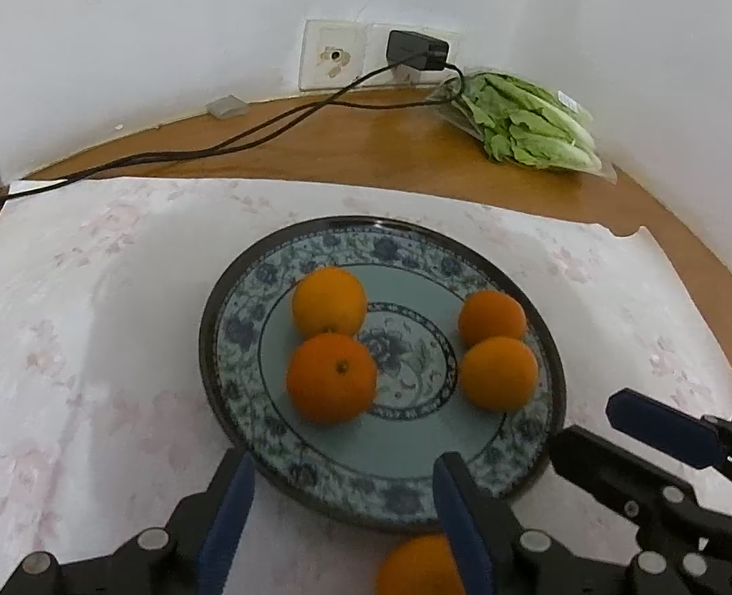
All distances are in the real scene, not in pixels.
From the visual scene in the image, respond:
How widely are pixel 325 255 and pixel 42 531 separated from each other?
19.6 cm

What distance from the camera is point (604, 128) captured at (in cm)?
55.7

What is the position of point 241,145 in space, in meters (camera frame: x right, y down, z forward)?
(-0.104, -0.133, 0.331)

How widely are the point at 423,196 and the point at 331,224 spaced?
0.115 metres

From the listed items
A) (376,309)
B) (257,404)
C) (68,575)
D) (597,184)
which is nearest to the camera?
(68,575)

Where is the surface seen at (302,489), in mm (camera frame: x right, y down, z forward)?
(-22, 66, 133)

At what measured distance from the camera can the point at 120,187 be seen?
0.862 feet

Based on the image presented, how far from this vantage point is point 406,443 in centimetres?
16.6

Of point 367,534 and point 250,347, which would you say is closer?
point 367,534

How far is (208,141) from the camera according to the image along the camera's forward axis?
331 millimetres

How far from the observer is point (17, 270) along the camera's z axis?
18.9 cm

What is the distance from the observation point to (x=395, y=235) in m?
0.246

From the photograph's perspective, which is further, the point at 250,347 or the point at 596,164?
the point at 596,164

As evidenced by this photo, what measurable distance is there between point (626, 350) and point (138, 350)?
0.978 feet

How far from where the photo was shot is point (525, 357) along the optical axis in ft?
0.574

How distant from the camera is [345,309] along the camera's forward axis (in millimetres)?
177

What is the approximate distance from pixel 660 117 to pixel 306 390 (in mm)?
659

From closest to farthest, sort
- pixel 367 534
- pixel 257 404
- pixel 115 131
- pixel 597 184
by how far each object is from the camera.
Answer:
pixel 367 534 < pixel 257 404 < pixel 115 131 < pixel 597 184

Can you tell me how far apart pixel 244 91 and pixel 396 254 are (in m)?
0.283

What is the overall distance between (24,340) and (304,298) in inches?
5.92

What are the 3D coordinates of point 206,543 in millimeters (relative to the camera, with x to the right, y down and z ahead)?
(-32, 49, 69)

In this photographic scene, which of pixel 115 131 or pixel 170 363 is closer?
pixel 170 363

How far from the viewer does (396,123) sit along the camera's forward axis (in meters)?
0.422
